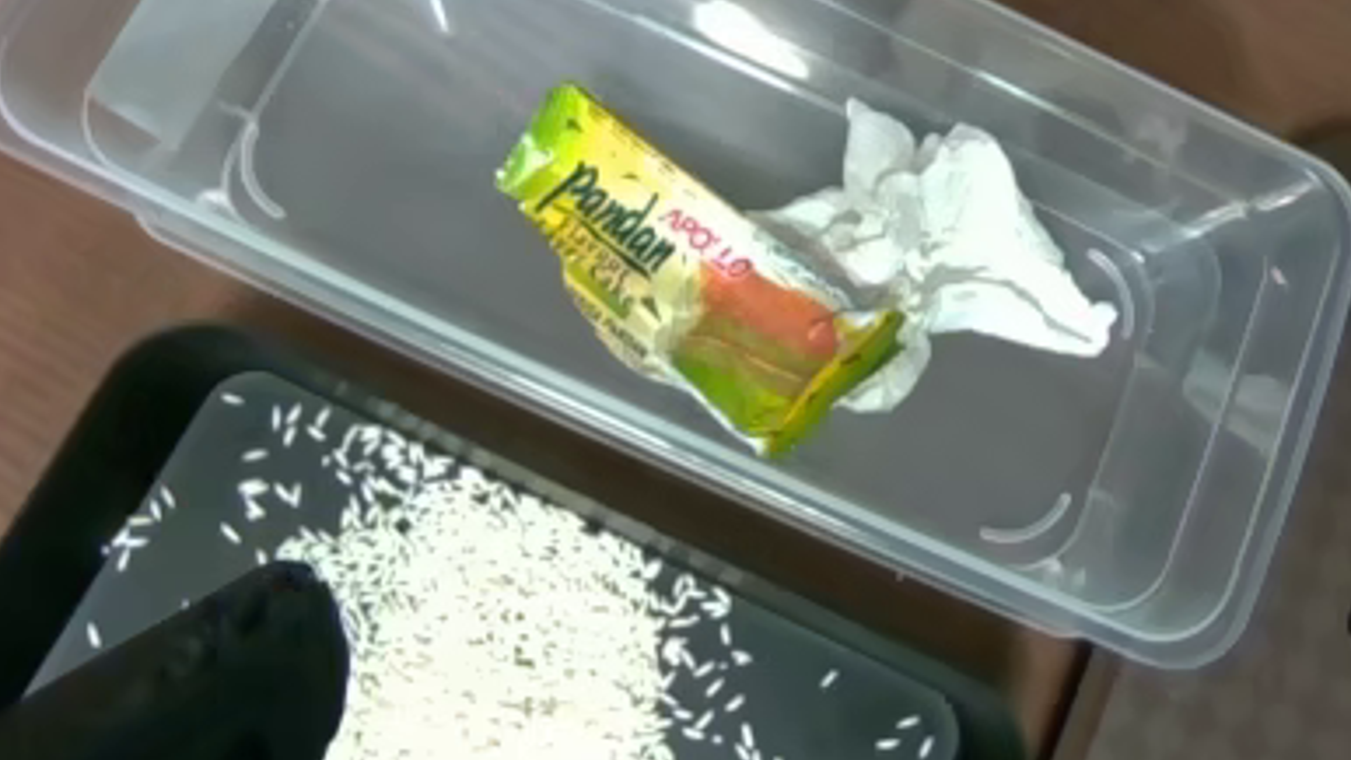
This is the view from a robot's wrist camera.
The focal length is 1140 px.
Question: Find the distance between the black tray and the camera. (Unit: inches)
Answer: ~11.9 inches

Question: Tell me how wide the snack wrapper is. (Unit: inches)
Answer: ~2.2 inches

